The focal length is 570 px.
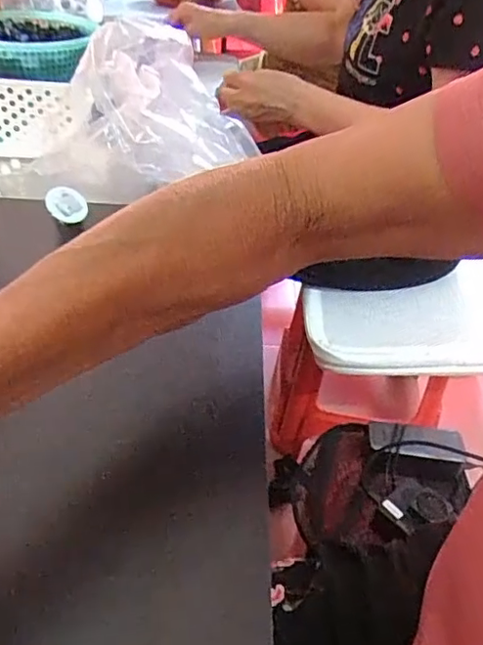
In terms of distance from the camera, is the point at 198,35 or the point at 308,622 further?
the point at 198,35

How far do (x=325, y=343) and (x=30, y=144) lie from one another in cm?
50.0

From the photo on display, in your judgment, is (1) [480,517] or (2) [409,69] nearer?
(1) [480,517]

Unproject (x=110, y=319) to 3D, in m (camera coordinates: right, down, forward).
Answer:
(-0.054, -0.001, 0.236)

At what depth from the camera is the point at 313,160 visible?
0.897 feet

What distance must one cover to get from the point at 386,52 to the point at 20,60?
1.938 ft

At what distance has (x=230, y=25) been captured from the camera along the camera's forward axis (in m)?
1.112

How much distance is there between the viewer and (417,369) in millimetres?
883

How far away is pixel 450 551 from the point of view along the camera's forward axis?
31.5 centimetres

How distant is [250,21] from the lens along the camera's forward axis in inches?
41.14

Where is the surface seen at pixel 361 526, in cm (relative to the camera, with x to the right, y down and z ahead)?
(15.7, 26.7, 75.0)

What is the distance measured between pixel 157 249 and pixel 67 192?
25.3 cm

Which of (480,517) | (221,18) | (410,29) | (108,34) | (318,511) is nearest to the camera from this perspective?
(480,517)

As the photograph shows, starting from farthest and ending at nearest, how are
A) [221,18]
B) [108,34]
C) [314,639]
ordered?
[221,18] > [108,34] > [314,639]

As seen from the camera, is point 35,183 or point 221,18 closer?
point 35,183

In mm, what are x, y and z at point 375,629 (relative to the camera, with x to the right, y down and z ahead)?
(92, 211, 393)

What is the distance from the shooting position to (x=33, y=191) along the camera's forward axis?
0.500m

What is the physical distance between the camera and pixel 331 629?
1.294 feet

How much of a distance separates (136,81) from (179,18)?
0.801 metres

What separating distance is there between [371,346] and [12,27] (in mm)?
892

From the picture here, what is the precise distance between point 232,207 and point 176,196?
26mm

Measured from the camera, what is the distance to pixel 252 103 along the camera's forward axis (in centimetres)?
80.5

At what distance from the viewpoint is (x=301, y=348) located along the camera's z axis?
119.5 centimetres
